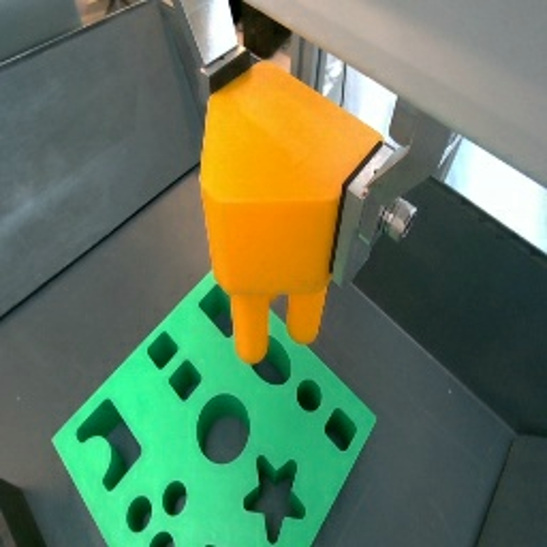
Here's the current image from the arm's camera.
Question: what depth is pixel column 52, row 355 at
Measure in m.
Answer: 0.415

Question: Which is farther out, pixel column 411, row 293 or pixel column 255, row 486?
Answer: pixel column 411, row 293

Question: How far is pixel column 441, row 319 to pixel column 255, row 486 in m?
Answer: 0.257

